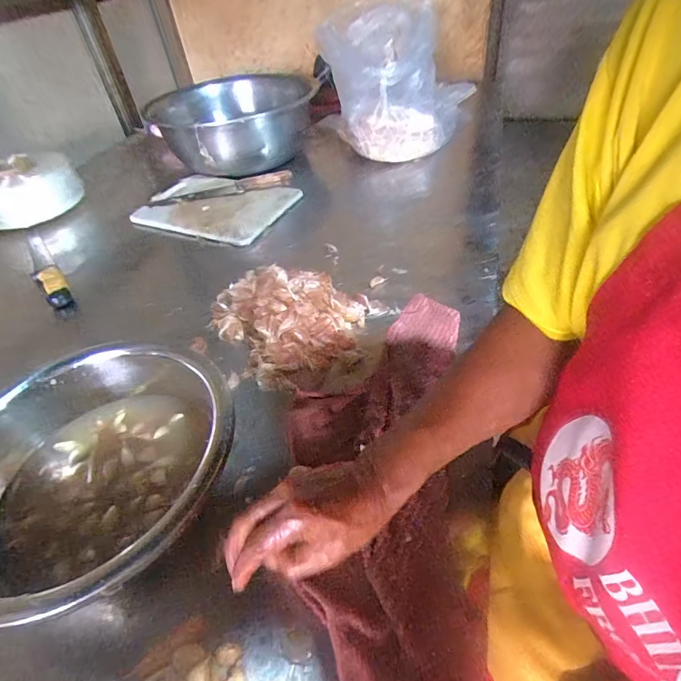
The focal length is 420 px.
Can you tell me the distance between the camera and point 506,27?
2084 mm

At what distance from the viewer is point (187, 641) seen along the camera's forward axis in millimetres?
357

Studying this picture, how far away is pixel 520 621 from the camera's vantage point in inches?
15.27

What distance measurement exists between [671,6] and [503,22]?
2.450 metres

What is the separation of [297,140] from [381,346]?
0.701 meters

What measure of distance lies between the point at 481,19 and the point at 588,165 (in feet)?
4.963

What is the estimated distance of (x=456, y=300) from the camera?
673 mm

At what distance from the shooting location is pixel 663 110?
202 millimetres

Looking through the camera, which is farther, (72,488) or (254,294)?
(254,294)

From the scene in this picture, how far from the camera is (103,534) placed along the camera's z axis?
0.415 m

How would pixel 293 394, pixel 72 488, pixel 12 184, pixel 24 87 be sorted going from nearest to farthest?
1. pixel 72 488
2. pixel 293 394
3. pixel 12 184
4. pixel 24 87

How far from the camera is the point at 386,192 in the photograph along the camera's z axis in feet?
3.216

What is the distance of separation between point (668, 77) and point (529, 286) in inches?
6.96

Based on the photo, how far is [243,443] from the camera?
0.504 m

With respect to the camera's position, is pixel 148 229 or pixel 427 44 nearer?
pixel 148 229

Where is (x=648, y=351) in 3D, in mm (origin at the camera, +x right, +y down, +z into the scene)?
(147, 5, 201)

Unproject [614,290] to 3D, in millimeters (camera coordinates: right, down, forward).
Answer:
(145, -27, 224)

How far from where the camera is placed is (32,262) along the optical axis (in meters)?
0.943

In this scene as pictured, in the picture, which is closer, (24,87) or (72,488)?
(72,488)

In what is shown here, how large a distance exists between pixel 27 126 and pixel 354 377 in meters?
1.233

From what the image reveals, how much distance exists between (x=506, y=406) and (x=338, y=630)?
0.786 feet

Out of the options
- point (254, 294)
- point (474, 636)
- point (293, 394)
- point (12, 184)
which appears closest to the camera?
point (474, 636)

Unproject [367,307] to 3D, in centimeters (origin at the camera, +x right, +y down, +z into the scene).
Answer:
(4.2, -5.2, 66.3)
